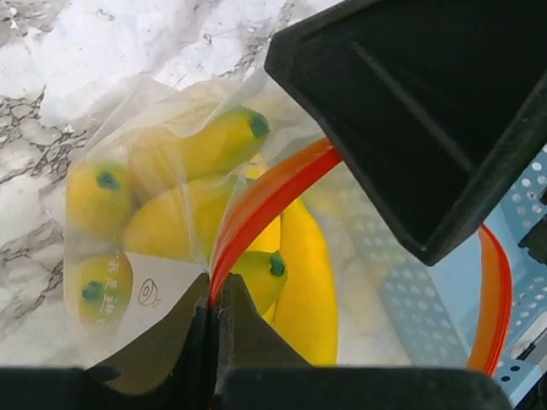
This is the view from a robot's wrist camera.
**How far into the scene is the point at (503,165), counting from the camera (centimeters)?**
About 9.6 cm from the camera.

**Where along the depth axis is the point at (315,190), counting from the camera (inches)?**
Estimated at 16.3 in.

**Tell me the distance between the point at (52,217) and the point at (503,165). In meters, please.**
Roughly 0.285 m.

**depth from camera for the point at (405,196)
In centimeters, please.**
It's about 11.3 cm away.

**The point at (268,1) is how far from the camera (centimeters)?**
It's about 41.0 cm away.

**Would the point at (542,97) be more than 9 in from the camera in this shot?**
no

